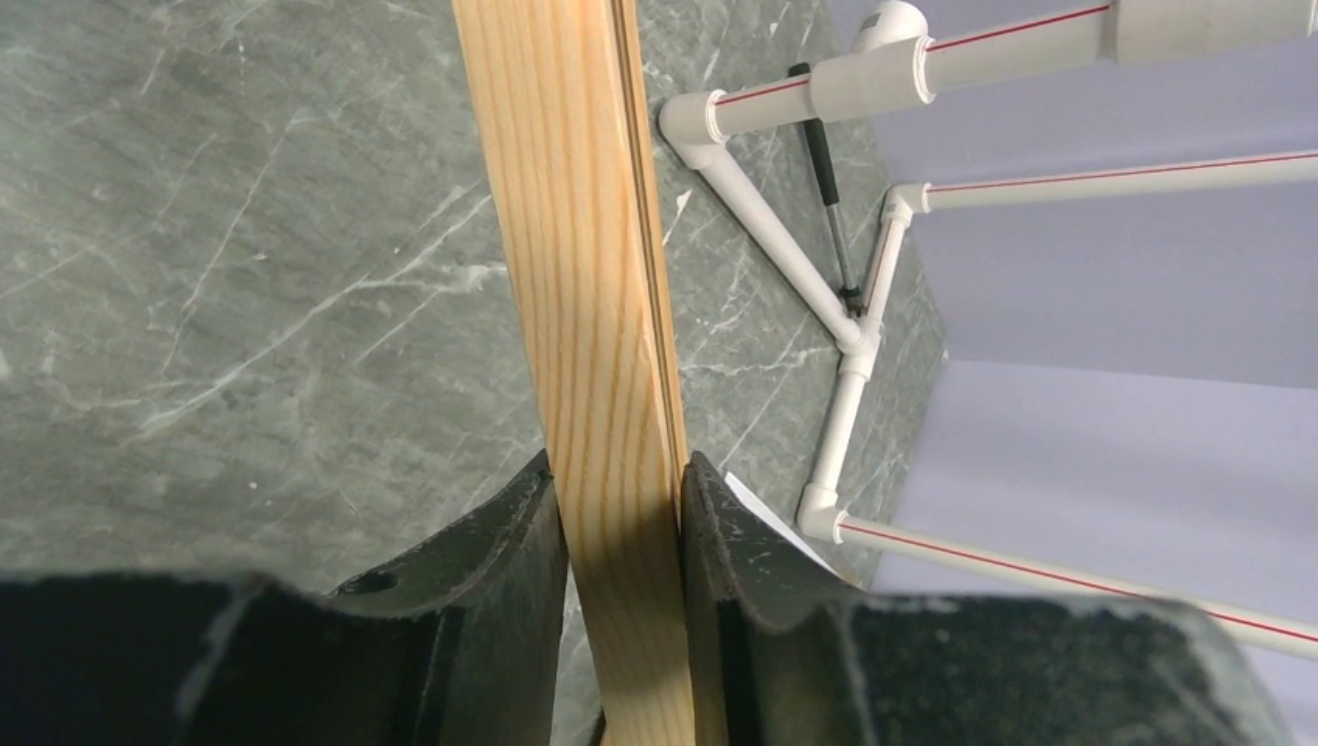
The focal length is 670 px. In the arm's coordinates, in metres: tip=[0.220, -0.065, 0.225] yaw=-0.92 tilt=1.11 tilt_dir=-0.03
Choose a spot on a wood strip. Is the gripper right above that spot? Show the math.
Wood strip: pixel (550, 53)
Going straight down, the gripper lands at: (243, 377)
Offset right in the picture ≈ -0.043 m, after correcting for the viewing angle (in raw pixels, the point is right of the landing spot)
Offset up in the picture ≈ 0.069 m
Picture right, in the arm's axes = (cos(yaw), sin(yaw)) = (cos(-0.92), sin(-0.92)) = (0.606, -0.796)
Picture up, in the arm's axes = (-sin(yaw), cos(yaw)) = (0.796, 0.606)
Move = offset right × picture right + offset up × picture up = -0.043 × (0.606, -0.796) + 0.069 × (0.796, 0.606) = (0.029, 0.076) m
Target = tip + move = (0.220, -0.065) + (0.029, 0.076) = (0.249, 0.011) m
Length of the move = √(0.029² + 0.076²) = 0.081 m
Lined up (within 0.02 m)? 0.081 ≥ 0.02, so no
